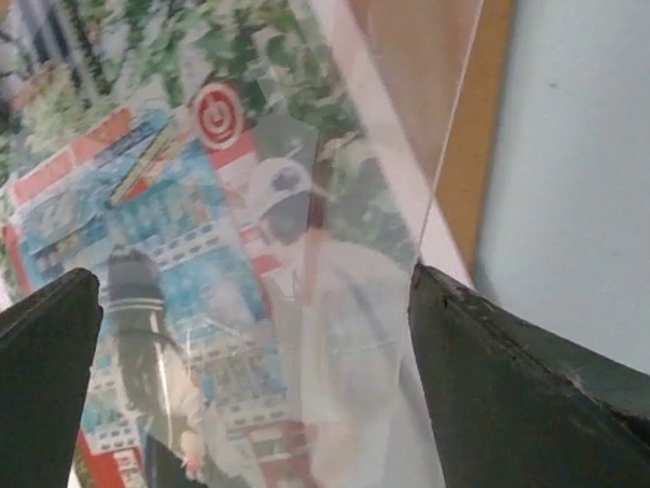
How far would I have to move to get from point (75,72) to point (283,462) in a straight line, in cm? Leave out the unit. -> 21.6
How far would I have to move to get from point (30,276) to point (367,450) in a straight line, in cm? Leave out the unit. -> 22.8
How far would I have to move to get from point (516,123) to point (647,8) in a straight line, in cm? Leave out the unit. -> 4.8
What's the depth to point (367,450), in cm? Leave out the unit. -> 26.6
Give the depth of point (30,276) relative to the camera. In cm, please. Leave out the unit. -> 36.7
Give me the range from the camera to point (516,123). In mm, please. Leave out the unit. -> 211
